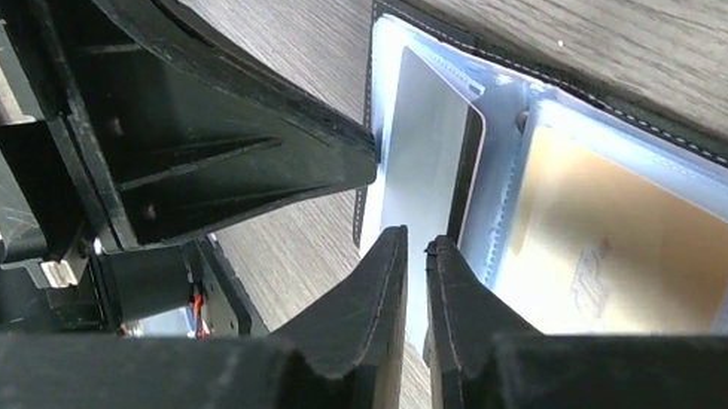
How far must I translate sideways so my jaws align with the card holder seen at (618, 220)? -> Probably 4.6 centimeters right.
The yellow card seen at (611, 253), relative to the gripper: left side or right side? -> That's right.
